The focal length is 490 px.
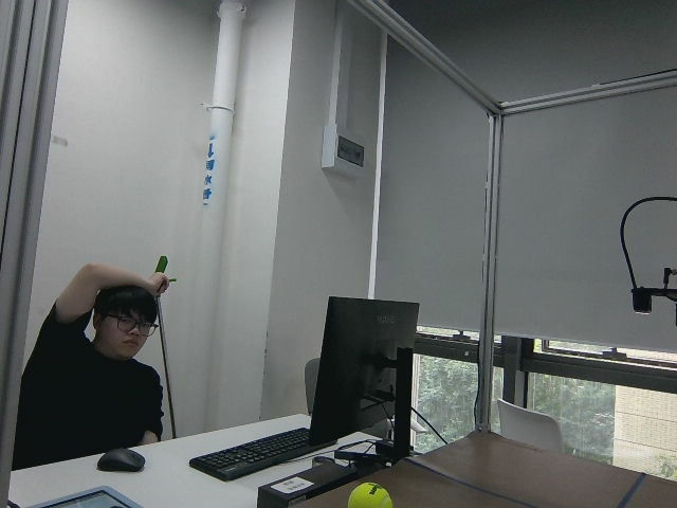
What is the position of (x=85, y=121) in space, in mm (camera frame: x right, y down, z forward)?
(-1179, -628, 2280)

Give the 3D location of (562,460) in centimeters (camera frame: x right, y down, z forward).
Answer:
(52.7, 48.3, 115.4)

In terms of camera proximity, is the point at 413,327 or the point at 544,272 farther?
the point at 544,272

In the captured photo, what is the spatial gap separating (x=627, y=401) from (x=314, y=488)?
2095 mm

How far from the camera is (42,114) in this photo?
501 millimetres

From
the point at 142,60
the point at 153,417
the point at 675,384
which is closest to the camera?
the point at 153,417

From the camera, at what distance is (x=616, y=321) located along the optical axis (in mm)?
2299

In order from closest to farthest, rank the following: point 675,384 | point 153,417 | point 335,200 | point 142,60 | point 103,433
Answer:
point 103,433
point 153,417
point 675,384
point 142,60
point 335,200

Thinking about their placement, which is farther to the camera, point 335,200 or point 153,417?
point 335,200

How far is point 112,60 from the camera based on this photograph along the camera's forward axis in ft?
7.828

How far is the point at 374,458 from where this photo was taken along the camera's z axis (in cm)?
124.0

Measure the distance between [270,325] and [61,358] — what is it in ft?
3.684

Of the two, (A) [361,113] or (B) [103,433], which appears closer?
(B) [103,433]

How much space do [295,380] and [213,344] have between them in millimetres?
474

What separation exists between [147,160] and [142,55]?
533 mm

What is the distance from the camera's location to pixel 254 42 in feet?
8.885

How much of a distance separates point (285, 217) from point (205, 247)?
0.456m

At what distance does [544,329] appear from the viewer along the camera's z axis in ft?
8.117

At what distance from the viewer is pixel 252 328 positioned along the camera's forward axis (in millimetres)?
2450

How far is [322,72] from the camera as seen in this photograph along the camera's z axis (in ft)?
9.080

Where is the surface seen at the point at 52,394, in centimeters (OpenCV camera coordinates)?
(-78.5, 37.9, 134.3)

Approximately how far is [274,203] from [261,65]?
2.609 ft

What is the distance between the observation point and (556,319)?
2444 millimetres
